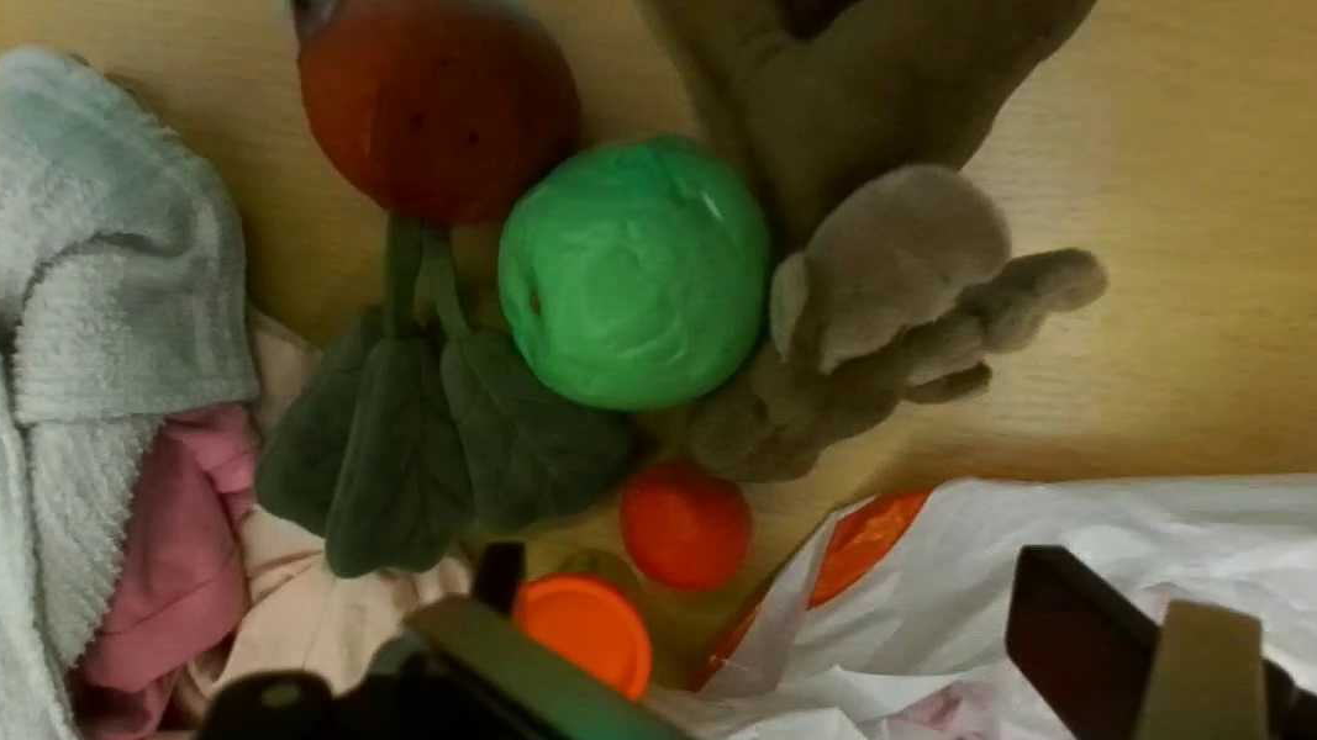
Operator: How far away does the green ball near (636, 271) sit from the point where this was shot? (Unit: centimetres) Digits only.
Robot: 23.9
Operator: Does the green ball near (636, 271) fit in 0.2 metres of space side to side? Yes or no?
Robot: Yes
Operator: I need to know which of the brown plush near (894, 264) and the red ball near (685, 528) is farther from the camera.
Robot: red ball
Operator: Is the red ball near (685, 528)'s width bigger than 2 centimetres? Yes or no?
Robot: Yes
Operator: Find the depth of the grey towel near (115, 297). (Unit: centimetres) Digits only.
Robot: 27.3
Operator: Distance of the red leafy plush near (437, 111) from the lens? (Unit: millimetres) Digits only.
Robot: 254
